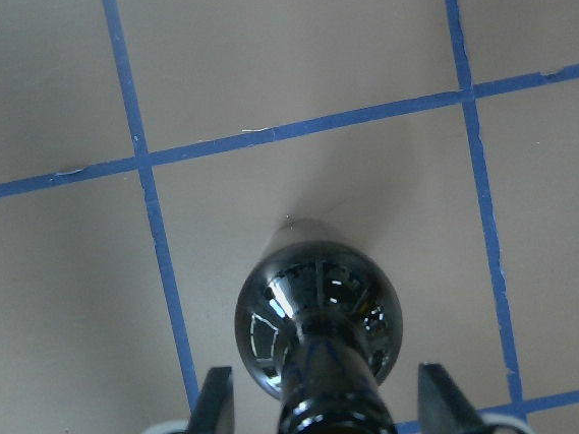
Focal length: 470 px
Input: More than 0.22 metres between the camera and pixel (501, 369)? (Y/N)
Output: Y
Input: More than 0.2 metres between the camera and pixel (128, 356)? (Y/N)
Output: Y
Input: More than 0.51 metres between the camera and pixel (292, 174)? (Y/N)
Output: N
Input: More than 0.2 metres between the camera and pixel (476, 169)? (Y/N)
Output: Y
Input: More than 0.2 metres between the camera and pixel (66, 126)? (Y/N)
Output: Y
